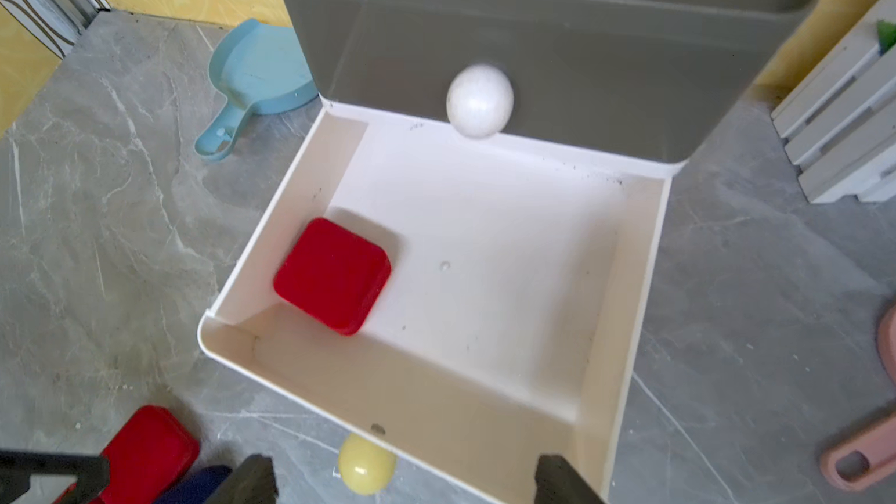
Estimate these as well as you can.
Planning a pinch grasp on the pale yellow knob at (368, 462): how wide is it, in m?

0.027m

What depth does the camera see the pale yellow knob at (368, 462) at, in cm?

Depth: 18.8cm.

